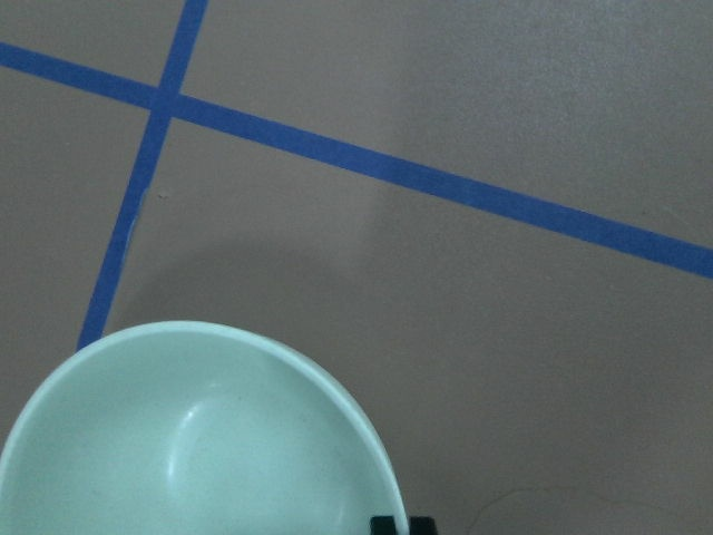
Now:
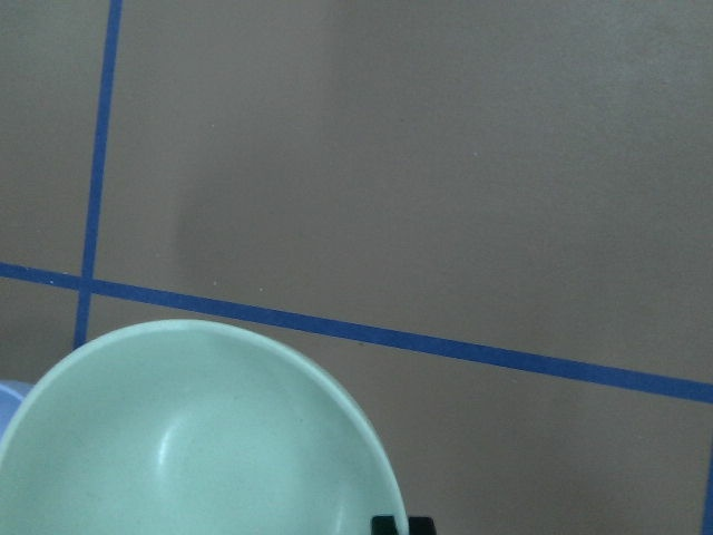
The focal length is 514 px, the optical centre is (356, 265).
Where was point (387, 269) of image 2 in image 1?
out of view
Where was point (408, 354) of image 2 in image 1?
out of view
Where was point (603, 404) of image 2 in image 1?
[43, 98]
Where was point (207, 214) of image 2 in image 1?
out of view
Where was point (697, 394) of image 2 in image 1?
[140, 93]
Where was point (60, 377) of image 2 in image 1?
moved
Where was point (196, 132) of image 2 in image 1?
out of view
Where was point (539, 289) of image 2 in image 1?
out of view
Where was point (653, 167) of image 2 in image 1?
out of view
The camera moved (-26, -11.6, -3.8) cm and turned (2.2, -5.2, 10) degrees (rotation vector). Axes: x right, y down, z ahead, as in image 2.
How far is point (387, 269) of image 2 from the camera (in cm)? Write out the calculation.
Same point in image 1: out of view, so can't triangulate
Depth: about 30.8 cm
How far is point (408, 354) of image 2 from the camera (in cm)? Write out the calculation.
Same point in image 1: out of view, so can't triangulate
Depth: about 30.4 cm
